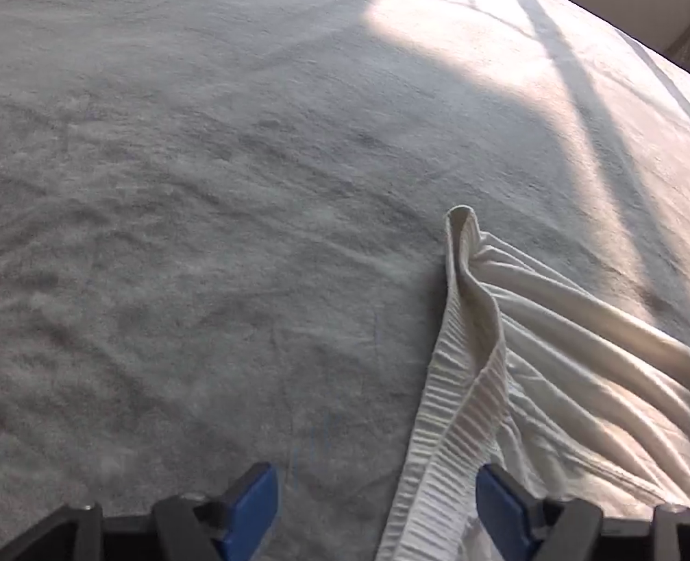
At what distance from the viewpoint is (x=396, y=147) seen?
1.171 ft

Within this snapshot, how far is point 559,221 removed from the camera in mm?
360

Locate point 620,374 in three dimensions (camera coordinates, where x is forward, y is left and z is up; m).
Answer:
(0.271, -0.164, -0.052)

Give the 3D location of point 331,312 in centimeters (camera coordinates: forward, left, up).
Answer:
(24.6, 0.6, -1.5)

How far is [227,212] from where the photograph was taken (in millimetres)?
273

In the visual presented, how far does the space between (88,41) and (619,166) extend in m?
0.520

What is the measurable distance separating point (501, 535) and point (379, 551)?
88mm

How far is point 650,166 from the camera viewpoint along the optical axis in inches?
19.83

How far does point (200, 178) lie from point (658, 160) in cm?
53.0

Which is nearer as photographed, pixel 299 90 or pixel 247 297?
pixel 247 297

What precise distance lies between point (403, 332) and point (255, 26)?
1.166ft

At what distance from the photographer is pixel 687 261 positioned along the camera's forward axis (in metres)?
0.390

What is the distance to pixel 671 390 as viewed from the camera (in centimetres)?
27.2

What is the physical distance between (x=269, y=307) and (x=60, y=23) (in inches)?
15.33

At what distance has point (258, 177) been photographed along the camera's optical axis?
11.78 inches

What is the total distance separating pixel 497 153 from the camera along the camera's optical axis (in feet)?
1.305

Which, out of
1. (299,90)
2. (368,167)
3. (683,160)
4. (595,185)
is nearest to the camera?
(368,167)

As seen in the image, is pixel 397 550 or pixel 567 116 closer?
pixel 397 550

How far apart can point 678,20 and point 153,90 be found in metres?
2.353

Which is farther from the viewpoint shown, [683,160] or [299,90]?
[683,160]

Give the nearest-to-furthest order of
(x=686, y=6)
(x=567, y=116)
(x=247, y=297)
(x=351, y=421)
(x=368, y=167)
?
(x=351, y=421) → (x=247, y=297) → (x=368, y=167) → (x=567, y=116) → (x=686, y=6)

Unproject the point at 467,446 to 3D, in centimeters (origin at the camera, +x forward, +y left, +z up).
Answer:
(20.9, -5.3, -7.1)

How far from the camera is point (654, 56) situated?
105.5cm
